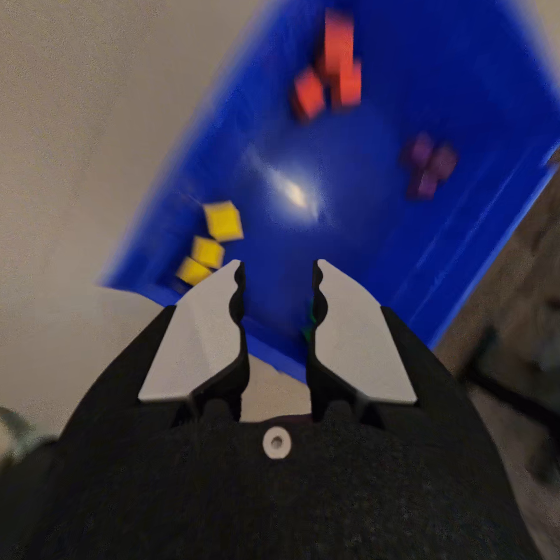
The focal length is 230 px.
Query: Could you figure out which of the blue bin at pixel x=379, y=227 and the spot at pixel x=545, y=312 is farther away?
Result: The spot at pixel x=545, y=312.
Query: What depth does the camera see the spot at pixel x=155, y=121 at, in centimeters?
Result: 20.4 cm.
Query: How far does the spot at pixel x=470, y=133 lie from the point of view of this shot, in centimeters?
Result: 22.2 cm.
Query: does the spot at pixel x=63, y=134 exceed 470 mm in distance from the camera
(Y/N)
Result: N.
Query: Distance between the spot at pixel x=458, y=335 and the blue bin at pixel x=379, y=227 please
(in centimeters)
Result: 137.3 cm.
